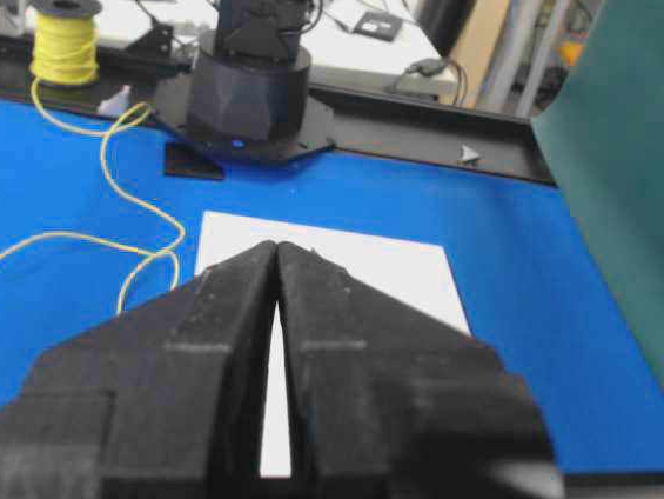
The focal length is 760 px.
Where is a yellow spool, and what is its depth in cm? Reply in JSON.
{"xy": [67, 38], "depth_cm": 81.5}
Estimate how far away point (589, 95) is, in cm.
72.2
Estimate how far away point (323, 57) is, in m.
1.114
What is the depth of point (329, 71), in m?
1.094
